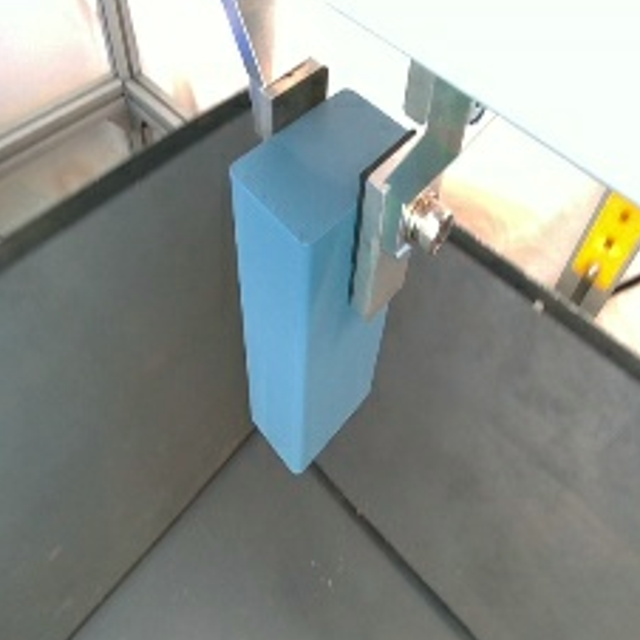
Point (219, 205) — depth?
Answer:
425 mm
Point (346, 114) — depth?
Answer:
144 mm
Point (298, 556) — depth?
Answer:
396 mm
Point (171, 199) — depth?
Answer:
397 mm
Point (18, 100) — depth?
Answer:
750 mm
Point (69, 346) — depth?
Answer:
344 mm
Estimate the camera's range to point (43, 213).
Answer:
356 mm
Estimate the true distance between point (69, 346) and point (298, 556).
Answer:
237 mm
